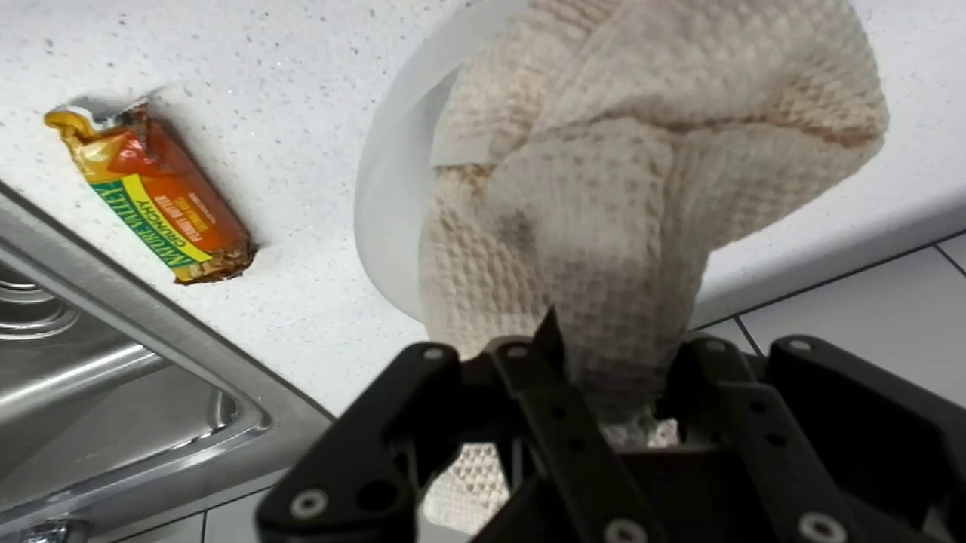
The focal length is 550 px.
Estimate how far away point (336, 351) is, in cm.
42.4
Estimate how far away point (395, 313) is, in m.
0.401
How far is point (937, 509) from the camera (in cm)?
9.0
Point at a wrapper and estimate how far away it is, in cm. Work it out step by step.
Position in the image: (170, 204)
Edge pixels: (87, 95), (220, 279)
Apparent size = sqrt((220 - 87)**2 + (279 - 95)**2) = 227 px
Real size ~ 10.8 cm
Depth = focal length * real size / apparent size = 550 * 10.8 / 227 = 26.2 cm
